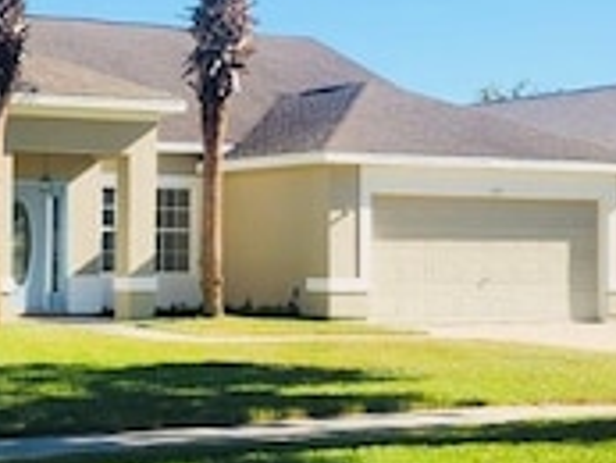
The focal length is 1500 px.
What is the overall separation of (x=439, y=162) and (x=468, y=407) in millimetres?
11767

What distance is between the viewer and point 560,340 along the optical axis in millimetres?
21805

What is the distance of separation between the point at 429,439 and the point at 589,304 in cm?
1639

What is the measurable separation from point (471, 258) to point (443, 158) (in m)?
1.95

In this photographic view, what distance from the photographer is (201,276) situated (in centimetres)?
2506

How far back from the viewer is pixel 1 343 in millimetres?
18514

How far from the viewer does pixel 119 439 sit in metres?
11.5

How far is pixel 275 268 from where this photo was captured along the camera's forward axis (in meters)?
25.7

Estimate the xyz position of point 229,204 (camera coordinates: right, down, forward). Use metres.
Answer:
(-1.42, -0.48, 26.88)

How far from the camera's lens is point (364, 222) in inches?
977

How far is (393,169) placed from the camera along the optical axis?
25.0 metres

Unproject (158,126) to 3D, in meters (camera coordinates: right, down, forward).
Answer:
(-2.48, -1.73, 24.70)

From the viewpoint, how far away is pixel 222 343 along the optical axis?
63.4ft

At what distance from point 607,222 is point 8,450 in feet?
59.9

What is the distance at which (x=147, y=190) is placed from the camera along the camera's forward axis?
24.1 metres

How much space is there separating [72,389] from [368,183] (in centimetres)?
1162

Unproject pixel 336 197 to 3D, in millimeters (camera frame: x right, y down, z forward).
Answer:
(418, -548, 24619)

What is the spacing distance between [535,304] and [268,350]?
9355 mm
